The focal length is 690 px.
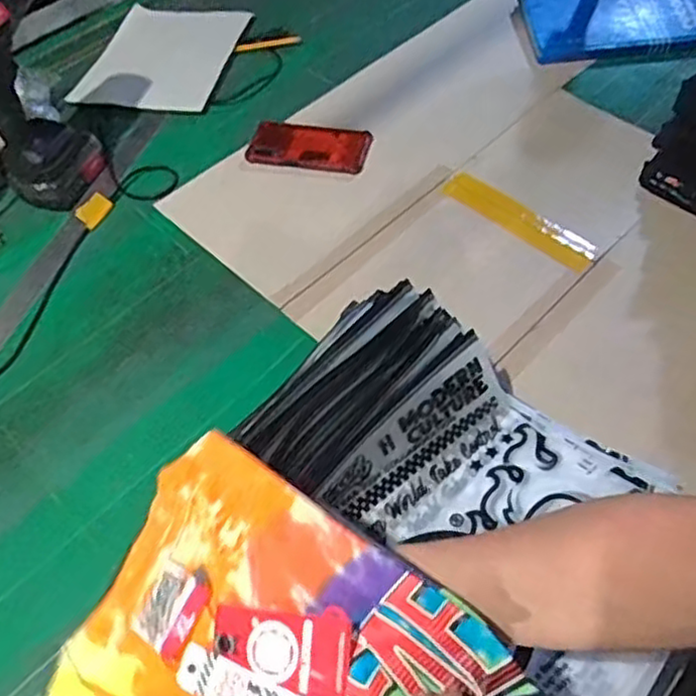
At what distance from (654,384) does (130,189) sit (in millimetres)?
701

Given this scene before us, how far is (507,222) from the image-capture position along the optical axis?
82.3 centimetres

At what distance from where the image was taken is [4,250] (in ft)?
2.97

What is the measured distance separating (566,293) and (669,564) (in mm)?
424

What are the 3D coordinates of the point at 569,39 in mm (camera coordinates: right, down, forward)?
(342, -475, 1033)

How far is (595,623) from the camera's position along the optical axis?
418 mm

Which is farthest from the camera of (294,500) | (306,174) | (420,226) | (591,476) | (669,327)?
(306,174)

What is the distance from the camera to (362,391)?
2.050 ft

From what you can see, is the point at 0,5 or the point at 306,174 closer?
the point at 0,5

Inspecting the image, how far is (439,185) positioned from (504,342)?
0.867 feet

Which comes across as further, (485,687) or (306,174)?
(306,174)

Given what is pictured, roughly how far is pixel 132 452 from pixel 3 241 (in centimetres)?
37.2

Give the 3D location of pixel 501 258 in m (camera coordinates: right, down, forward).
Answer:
(0.180, -0.105, 0.796)

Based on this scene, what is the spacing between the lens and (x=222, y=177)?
0.93m

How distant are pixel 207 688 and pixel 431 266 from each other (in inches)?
20.00

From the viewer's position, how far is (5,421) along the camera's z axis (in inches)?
29.95

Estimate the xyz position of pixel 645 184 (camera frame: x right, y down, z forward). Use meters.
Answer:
(0.376, -0.207, 0.844)

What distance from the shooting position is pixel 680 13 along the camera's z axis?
1016mm

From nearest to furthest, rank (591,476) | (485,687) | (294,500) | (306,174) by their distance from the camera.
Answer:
(485,687) < (294,500) < (591,476) < (306,174)

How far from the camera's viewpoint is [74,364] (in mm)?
786

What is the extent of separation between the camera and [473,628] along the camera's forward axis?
0.40 metres

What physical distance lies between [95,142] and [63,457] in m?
0.44

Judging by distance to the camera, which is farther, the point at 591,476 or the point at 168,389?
the point at 168,389
